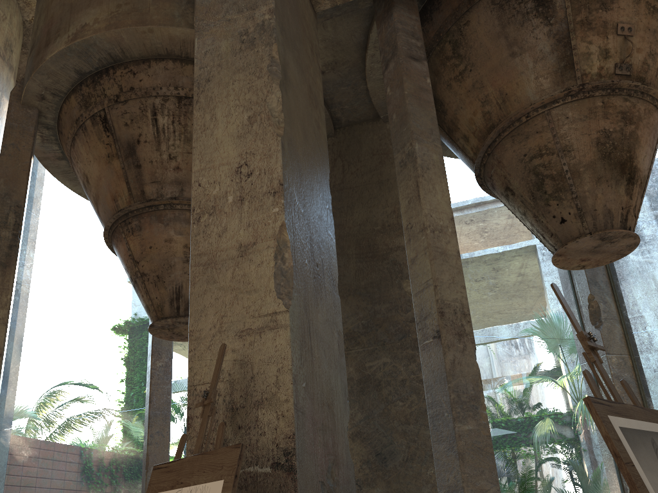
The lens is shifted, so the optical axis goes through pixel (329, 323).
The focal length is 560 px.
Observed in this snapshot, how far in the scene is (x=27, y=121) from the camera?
683 cm

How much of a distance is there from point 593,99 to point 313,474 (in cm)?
447

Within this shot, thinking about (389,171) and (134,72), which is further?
(389,171)

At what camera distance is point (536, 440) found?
3929 cm

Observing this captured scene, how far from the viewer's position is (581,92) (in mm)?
5278

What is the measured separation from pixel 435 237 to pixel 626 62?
267 centimetres

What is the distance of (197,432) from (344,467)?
1.02 m

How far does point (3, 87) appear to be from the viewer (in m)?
10.5

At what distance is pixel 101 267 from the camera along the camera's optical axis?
75.3 feet

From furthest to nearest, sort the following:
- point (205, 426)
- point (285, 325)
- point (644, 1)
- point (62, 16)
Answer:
1. point (62, 16)
2. point (644, 1)
3. point (285, 325)
4. point (205, 426)

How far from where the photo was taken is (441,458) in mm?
4107

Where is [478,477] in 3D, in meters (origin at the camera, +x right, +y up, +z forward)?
(1.04, -1.08, 3.92)

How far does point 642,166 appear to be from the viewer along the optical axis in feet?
17.9

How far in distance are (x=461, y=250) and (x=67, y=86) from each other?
140 feet

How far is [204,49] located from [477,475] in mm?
3553

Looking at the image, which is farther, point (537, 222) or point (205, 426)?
point (537, 222)

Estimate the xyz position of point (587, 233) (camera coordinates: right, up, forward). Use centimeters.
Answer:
(249, 85, 543)

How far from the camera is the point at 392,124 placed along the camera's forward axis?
5.22 metres

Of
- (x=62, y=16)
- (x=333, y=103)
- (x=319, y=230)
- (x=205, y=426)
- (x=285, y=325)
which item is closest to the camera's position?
(x=205, y=426)

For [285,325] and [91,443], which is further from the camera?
[91,443]

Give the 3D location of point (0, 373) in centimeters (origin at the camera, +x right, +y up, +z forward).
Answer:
(-335, -52, 577)

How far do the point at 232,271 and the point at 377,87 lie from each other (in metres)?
4.71

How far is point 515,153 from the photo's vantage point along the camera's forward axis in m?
5.70
